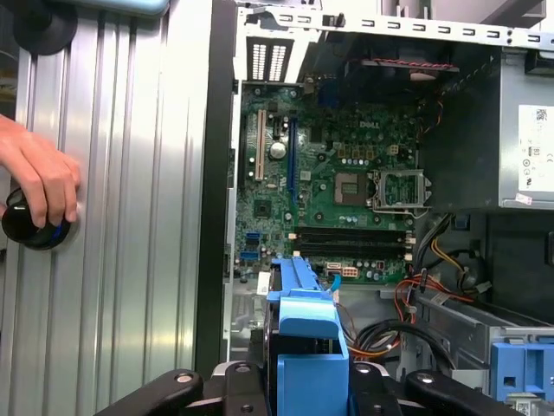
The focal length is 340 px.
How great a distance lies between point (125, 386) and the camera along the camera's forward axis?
1.406 ft

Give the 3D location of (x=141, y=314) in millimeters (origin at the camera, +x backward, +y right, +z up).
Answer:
(-432, -172, -129)

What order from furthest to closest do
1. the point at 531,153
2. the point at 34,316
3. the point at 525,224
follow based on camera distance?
the point at 34,316 > the point at 525,224 > the point at 531,153

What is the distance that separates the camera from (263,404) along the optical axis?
89mm

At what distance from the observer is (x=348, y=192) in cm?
43.4

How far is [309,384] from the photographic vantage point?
105 mm

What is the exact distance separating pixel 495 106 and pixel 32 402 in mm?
610

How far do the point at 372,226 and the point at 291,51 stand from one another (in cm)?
22.9

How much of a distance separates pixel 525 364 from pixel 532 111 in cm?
22.2

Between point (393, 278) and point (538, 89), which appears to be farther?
point (393, 278)

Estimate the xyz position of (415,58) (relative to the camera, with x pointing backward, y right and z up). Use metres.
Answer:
(-0.297, 0.121, 0.135)

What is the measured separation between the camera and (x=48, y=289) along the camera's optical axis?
0.422 meters

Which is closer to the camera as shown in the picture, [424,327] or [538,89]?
[538,89]

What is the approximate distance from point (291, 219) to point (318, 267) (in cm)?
6.8

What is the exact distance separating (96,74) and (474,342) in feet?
1.716

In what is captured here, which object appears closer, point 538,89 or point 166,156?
point 538,89

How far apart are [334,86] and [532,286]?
0.321m

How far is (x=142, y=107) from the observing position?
43.7 cm

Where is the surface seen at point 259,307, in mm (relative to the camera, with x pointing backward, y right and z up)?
(-358, -19, -99)

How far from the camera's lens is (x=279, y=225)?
0.427 metres

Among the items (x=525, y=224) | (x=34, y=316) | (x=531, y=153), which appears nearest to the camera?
(x=531, y=153)

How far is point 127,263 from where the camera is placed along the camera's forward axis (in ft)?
1.416

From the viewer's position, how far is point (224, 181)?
0.268 meters
